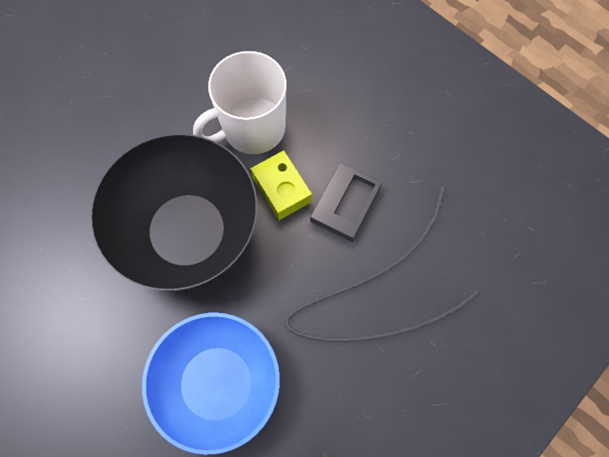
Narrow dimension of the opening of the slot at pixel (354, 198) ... 0.027 m
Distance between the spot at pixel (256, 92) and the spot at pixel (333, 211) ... 0.179 m
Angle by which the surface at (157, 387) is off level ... 55°
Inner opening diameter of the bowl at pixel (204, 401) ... 0.129 m
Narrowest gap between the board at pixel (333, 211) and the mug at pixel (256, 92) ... 0.078 m
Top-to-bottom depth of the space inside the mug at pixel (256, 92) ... 0.088 m
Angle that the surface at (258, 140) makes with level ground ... 87°
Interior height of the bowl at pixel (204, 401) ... 0.038 m
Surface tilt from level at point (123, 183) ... 62°
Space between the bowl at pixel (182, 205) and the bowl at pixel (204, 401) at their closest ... 0.029 m
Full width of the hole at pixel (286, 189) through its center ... 0.021 m
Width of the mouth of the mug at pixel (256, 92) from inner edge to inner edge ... 0.080 m
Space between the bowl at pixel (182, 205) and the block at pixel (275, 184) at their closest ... 0.026 m
